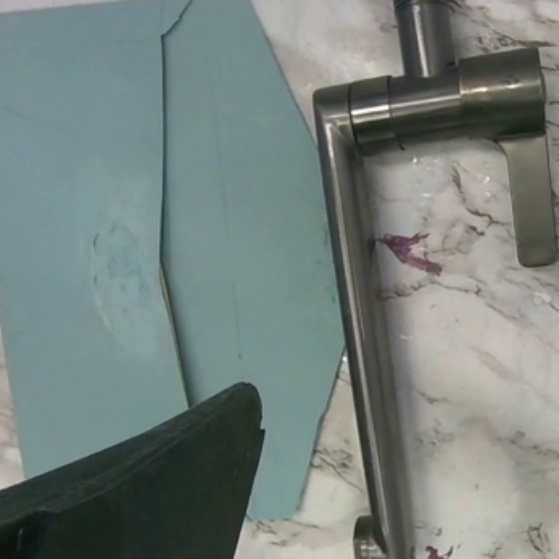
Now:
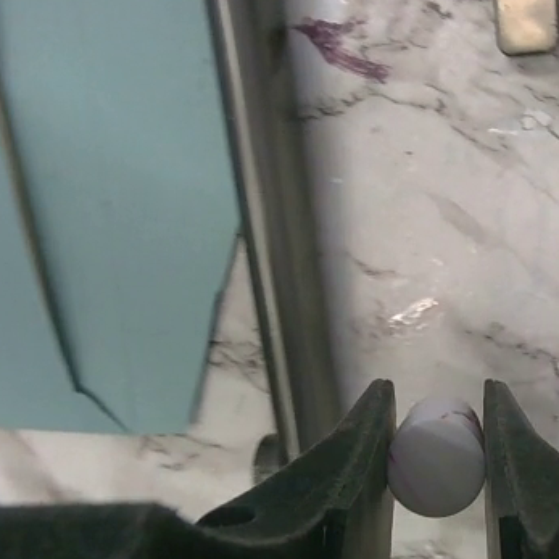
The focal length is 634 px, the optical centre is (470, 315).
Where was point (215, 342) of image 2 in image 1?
[316, 451]
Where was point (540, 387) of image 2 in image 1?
[550, 475]
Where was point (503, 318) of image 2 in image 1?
[523, 428]
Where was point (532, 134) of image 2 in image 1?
[539, 308]
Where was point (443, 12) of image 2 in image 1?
[479, 231]
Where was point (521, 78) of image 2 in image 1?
[531, 272]
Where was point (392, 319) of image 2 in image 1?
[445, 432]
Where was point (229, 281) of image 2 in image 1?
[329, 407]
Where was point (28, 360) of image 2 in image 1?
hidden
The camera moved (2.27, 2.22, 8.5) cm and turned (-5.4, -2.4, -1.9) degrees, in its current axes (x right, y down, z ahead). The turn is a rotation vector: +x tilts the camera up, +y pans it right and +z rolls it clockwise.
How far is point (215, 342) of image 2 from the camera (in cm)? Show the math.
Same point in image 1: (316, 451)
Lens distortion: small
Without the rotation = (316, 451) rotated by (5.4, 2.4, 1.9) degrees = (343, 384)
Shift in x = 343 − 215 = 128 px
Pixels from centre = 343 − 470 = -127 px
Depth = (focal length × move right − pixels from centre × move ahead) / shift = (634 × 2.27 − (-127) × 8.5) / 128 = (1439.18 − (-1079.5)) / 128 = 2518.68 / 128 = 19.7 cm
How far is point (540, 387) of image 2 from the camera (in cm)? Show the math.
Same point in image 1: (550, 475)
Lens distortion: small
Without the rotation = (550, 475) rotated by (5.4, 2.4, 1.9) degrees = (571, 416)
Shift in x = 571 − 540 = 31 px
Pixels from centre = 571 − 470 = 101 px
Depth = (focal length × move right − pixels from centre × move ahead) / shift = (634 × 2.27 − 101 × 8.5) / 31 = (1439.18 − 858.5) / 31 = 580.68 / 31 = 18.7 cm
